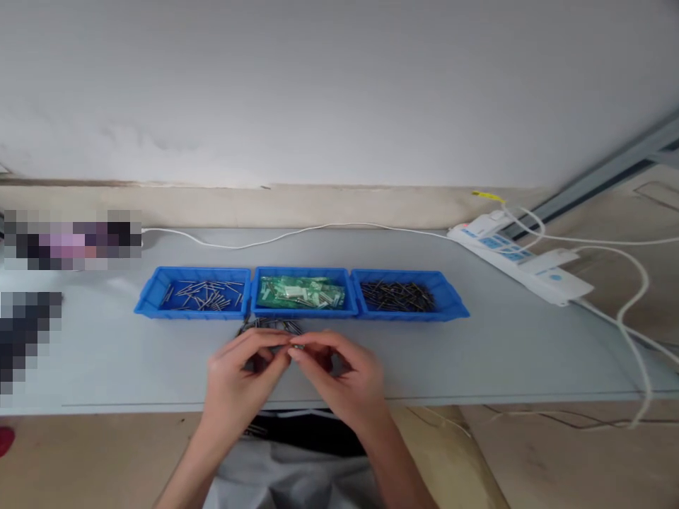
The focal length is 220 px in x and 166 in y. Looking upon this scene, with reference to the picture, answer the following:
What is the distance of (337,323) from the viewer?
351 mm

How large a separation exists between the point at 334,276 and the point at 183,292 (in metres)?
0.249

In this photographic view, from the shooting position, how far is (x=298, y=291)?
0.324 metres

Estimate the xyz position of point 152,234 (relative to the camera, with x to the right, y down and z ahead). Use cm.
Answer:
(-35.2, -5.2, 34.5)

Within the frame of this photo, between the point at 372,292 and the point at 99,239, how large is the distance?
0.491 m

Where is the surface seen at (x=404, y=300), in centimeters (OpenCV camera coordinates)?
(9.9, 9.7, 40.1)

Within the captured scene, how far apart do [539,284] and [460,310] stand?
21.3cm

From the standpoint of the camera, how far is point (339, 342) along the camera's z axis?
234mm

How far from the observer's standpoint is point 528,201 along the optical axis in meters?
0.542

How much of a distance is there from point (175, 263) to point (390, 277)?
40.9cm

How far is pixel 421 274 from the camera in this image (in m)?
0.414

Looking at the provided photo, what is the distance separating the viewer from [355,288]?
13.56 inches

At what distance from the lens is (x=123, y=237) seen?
0.330 meters

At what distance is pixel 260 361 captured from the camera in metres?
0.257

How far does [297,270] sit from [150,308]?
0.749 ft

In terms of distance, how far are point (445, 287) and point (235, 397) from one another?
1.119 ft

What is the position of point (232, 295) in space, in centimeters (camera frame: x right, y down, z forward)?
(-16.9, 8.8, 32.3)

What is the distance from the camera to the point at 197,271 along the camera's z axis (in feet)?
1.024
